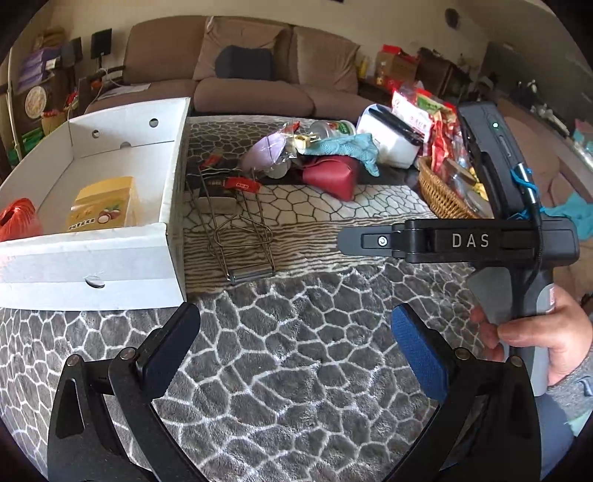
Input: Looking at this photo, what's the depth of the surface at (323, 296) in cm? Just the number.
Output: 24.4
Input: Looking at this photo, what's the depth of the surface at (383, 325) in cm? Just the number.
Output: 22.9
Input: Looking at this photo, what's the depth of the surface at (322, 311) in cm? Just the number.
Output: 23.0
Input: Looking at this photo, what's the depth of the surface at (278, 390) in cm? Just the number.
Output: 16.5
Input: Looking at this photo, what's the depth of the surface at (244, 406) in cm? Just the number.
Output: 14.9
